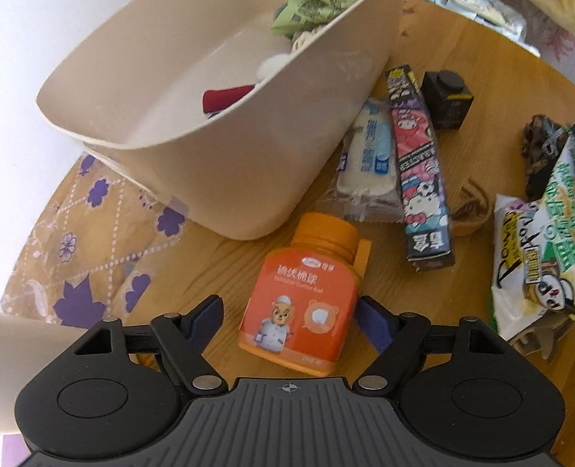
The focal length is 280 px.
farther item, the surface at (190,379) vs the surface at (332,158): surface at (332,158)
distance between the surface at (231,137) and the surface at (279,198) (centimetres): 6
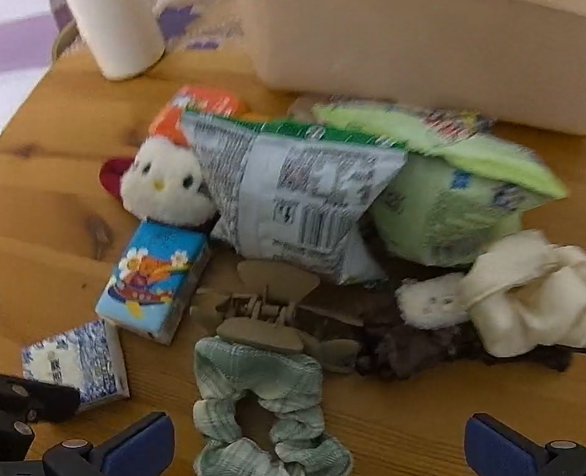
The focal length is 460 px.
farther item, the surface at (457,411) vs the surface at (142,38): surface at (142,38)
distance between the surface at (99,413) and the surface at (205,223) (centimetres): 13
